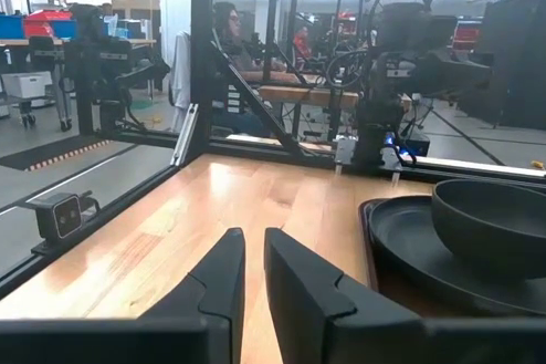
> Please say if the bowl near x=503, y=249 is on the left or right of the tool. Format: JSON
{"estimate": "right"}
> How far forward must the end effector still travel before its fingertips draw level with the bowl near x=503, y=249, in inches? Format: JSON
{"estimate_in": 8.2}
